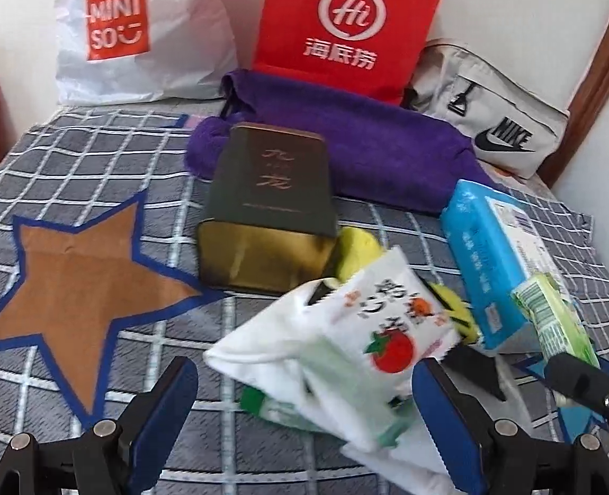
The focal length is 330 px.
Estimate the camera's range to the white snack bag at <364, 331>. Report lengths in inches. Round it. roughly 6in
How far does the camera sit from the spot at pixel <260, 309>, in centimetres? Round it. roughly 21cm
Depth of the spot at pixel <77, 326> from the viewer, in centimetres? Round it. roughly 16cm
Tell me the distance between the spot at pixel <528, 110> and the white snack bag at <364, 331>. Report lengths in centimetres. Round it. roughly 55cm
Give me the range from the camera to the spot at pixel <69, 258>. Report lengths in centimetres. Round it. roughly 19cm
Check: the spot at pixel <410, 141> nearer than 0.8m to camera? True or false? true
